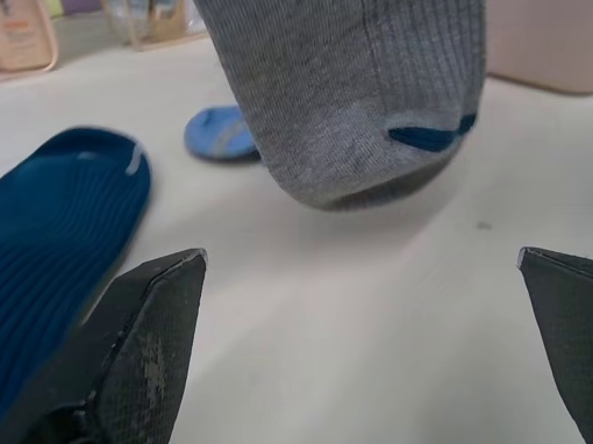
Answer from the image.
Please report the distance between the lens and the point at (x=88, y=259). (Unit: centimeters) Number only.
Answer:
19.3
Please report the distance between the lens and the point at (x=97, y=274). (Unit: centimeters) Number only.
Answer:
18.5
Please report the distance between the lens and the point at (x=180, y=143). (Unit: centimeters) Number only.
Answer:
29.0
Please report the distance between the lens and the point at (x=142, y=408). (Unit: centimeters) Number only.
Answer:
6.6
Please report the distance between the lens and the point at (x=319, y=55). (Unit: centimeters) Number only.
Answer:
14.4
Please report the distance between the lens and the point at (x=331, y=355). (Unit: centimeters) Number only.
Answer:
15.5
